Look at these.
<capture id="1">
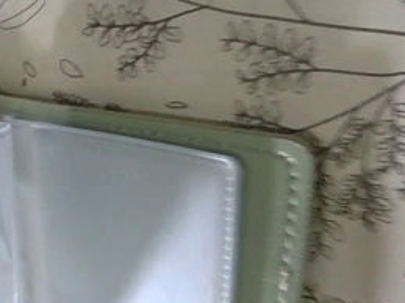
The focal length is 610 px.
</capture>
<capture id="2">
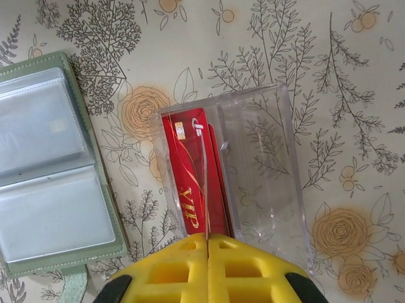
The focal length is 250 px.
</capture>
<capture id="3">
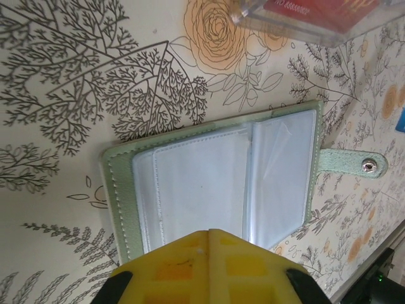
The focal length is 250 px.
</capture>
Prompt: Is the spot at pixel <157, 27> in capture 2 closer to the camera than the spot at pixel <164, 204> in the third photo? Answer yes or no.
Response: no

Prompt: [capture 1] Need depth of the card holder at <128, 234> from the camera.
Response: roughly 14.2 cm

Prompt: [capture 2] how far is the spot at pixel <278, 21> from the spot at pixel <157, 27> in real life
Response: roughly 8.4 cm

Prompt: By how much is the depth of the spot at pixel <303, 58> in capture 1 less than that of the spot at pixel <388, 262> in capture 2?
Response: 7.3 cm

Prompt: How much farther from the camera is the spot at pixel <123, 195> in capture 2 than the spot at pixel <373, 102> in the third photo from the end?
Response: 7.9 cm

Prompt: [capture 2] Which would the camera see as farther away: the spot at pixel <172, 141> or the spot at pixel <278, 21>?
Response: the spot at pixel <278, 21>

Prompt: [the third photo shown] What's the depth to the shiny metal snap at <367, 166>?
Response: roughly 18.0 cm

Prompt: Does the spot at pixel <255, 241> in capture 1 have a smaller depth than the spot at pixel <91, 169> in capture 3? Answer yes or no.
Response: no

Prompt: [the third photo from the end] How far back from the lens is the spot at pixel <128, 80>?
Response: roughly 13.6 cm

